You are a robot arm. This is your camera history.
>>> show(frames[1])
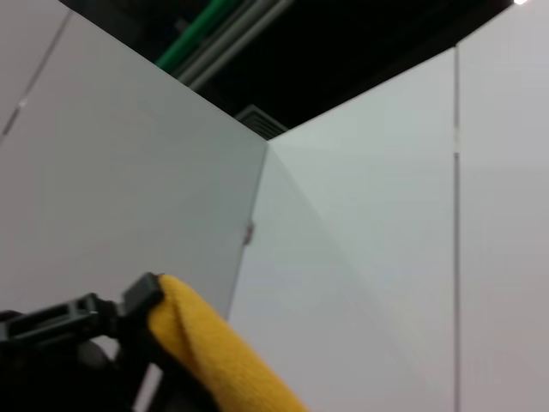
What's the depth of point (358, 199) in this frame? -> 72.9 cm
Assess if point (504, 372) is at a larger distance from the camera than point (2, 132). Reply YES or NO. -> NO
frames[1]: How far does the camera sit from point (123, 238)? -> 73.5 cm
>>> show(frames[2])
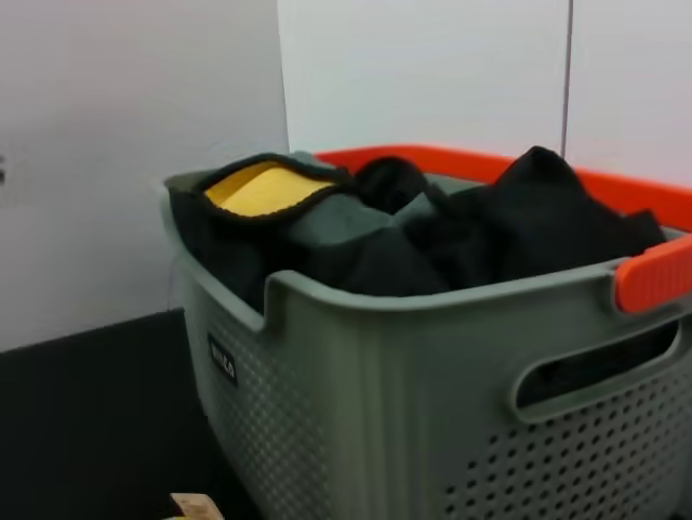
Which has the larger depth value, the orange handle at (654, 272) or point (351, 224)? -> Point (351, 224)
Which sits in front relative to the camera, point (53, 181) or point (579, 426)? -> Point (579, 426)
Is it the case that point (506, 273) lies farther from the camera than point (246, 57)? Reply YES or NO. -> NO
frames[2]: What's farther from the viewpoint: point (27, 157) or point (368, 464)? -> Point (27, 157)
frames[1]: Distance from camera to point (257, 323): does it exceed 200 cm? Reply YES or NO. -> NO
